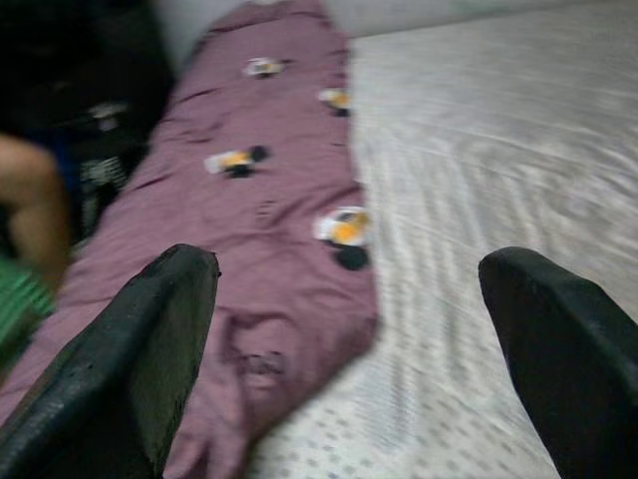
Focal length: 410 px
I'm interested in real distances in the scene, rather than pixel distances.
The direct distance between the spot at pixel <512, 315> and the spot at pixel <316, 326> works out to 36.9 cm.
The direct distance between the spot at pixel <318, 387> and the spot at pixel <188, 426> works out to 14.6 cm.
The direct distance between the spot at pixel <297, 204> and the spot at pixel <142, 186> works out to 37.2 cm.
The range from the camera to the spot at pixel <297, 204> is 68.2 cm.
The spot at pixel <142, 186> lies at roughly 84.3 cm from the camera.
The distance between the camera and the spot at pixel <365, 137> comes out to 86.6 cm.
